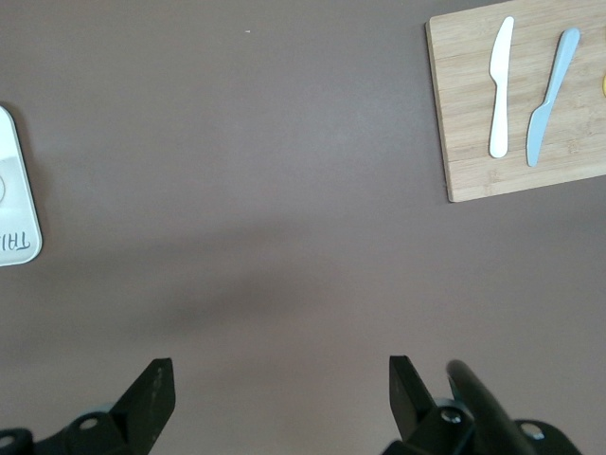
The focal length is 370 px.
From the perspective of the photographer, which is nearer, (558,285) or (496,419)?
(496,419)

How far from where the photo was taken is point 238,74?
18.88 inches

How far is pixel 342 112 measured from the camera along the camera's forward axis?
0.487 m

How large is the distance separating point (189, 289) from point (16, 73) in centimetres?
36.4

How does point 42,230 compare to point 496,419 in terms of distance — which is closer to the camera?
point 496,419

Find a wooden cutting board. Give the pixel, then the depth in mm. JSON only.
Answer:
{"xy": [521, 108], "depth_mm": 475}

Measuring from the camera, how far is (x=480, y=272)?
0.520 metres

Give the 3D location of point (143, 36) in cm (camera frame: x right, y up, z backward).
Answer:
(-21.0, 25.0, -47.2)

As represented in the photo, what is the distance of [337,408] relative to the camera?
1.805 ft

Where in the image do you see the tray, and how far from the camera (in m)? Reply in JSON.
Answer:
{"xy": [12, 204], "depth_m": 0.500}

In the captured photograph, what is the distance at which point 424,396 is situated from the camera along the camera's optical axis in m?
0.115

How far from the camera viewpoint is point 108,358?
537mm

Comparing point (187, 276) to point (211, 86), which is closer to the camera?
point (211, 86)

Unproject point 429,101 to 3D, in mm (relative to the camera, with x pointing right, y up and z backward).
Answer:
(165, 169, -486)

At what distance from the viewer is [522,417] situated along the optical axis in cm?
55.5

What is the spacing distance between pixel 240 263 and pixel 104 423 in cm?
41.4

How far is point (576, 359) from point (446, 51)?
0.483 meters

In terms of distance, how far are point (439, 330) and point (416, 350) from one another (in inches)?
1.78

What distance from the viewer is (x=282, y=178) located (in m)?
0.500
